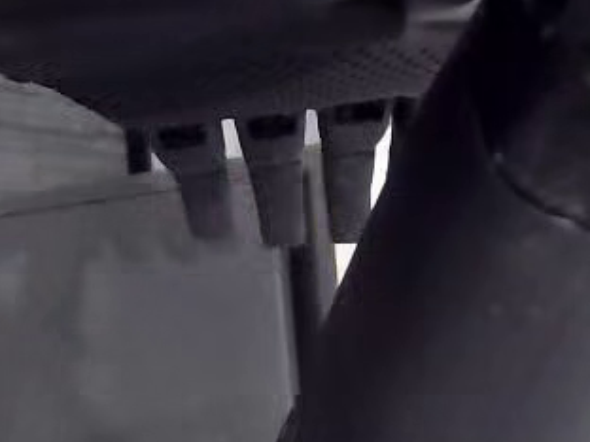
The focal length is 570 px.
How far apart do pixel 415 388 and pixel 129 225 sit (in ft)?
1.321

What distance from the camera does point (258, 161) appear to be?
5.62 inches

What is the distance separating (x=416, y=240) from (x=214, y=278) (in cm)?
34.3

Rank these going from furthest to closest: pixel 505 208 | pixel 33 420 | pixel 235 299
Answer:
pixel 33 420 → pixel 235 299 → pixel 505 208

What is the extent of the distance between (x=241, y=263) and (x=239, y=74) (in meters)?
0.312

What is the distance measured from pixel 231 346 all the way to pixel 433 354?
0.337m

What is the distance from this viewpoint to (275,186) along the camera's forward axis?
0.153m

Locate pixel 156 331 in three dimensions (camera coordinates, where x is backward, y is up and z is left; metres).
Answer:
(-0.418, -0.082, 0.101)

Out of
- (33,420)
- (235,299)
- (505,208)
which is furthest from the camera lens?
(33,420)

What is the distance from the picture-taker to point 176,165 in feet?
0.455

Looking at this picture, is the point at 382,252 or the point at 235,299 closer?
the point at 382,252

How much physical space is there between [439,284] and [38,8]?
46 mm

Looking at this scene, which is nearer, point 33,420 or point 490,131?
point 490,131

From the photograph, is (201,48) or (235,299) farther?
(235,299)

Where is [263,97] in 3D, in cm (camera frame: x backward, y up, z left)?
(-8.4, 1.8, 0.4)

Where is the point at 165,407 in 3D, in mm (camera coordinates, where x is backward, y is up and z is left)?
(-410, -136, 94)

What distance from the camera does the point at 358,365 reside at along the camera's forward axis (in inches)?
2.49

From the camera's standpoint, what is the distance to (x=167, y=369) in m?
0.410

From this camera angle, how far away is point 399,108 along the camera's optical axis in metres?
0.124

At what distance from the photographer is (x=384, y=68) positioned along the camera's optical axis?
77 millimetres

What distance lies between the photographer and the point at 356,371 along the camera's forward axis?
0.063 metres

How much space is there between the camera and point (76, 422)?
0.461 meters
